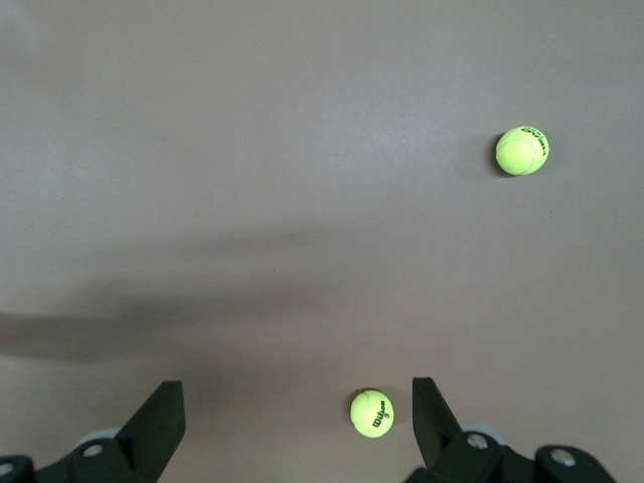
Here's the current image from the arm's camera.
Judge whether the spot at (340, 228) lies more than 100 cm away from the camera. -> No
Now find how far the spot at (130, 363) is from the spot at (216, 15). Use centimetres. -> 56.0 cm
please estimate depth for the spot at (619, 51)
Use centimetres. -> 54.1 cm
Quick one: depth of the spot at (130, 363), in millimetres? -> 644 mm
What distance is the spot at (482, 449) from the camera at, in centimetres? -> 10.1 cm
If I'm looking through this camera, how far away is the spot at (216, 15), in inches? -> 21.7 in
